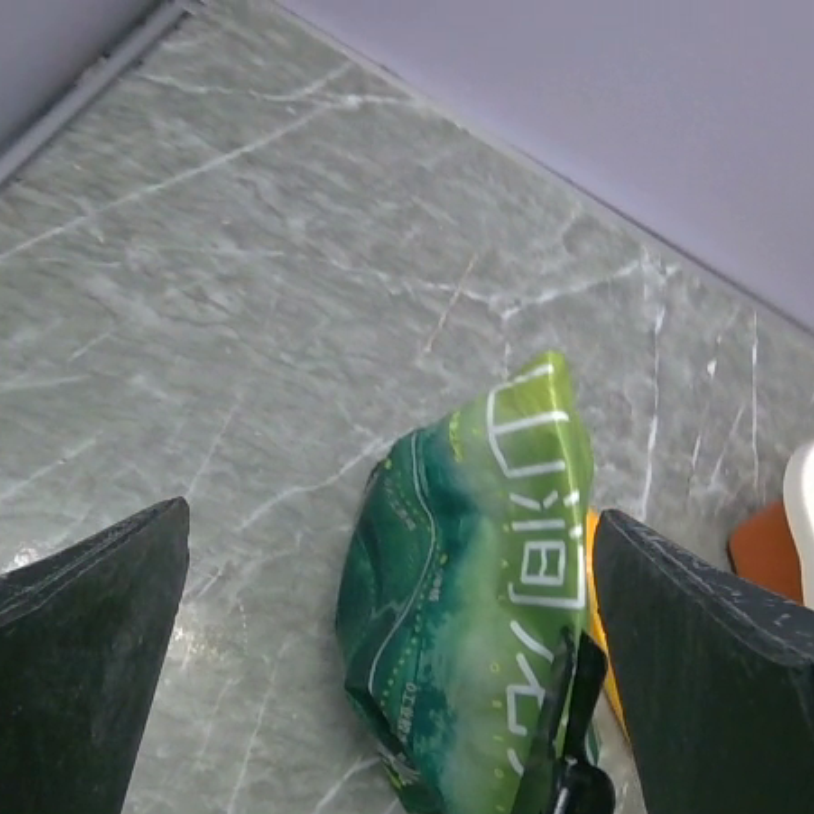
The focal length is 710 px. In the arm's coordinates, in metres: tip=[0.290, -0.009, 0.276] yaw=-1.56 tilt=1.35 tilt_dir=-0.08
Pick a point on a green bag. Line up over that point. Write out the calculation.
Green bag: pixel (462, 585)
Spot straight below the gripper: (220, 673)
Offset right in the image ≈ 0.076 m
Offset up in the image ≈ 0.024 m
Image right, in the arm's axes = (cos(yaw), sin(yaw)) = (cos(-1.56), sin(-1.56)) = (0.011, -1.000)
Image up, in the arm's axes = (-sin(yaw), cos(yaw)) = (1.000, 0.011)
Move = offset right × image right + offset up × image up = 0.076 × (0.011, -1.000) + 0.024 × (1.000, 0.011) = (0.025, -0.076) m
New position = tip + move = (0.290, -0.009) + (0.025, -0.076) = (0.315, -0.085) m
Length of the move = √(0.025² + (-0.076)²) = 0.080 m
Lined up already (within 0.02 m)? 0.080 ≥ 0.02, so no
